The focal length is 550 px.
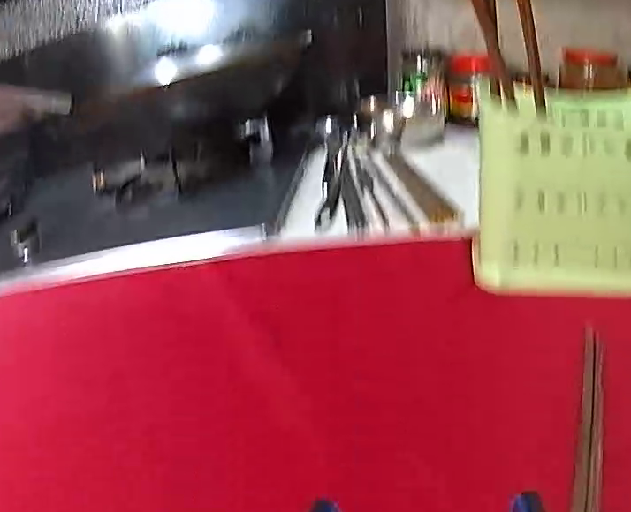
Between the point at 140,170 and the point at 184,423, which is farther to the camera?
the point at 140,170

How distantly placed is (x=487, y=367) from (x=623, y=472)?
0.104 metres

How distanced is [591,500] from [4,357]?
1.437 feet

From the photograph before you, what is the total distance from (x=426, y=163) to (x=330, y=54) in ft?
0.933

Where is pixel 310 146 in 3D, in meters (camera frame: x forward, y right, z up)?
(0.760, -0.010, 0.154)

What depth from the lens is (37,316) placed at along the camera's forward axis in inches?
17.79

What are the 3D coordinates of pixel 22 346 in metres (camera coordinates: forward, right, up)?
(0.410, -0.250, -0.060)

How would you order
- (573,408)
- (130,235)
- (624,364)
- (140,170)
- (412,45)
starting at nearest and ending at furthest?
(573,408) < (624,364) < (130,235) < (140,170) < (412,45)

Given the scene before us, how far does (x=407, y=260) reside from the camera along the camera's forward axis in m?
0.426

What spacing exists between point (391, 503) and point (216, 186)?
0.484 metres

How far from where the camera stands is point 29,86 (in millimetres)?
863

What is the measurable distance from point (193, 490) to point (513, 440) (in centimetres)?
16.5

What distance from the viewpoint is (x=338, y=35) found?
803mm

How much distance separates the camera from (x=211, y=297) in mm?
421

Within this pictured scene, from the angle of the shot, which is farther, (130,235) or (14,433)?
(130,235)

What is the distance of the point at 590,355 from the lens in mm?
292

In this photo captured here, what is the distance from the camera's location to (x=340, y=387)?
1.001 feet

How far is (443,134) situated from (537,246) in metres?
0.423

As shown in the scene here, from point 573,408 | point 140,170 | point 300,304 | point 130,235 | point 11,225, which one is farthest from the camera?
point 11,225

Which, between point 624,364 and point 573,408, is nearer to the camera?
point 573,408

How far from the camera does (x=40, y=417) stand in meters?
0.325

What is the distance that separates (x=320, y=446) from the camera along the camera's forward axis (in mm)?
266

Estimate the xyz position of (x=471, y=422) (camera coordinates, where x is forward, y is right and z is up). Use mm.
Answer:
(264, 80, -85)
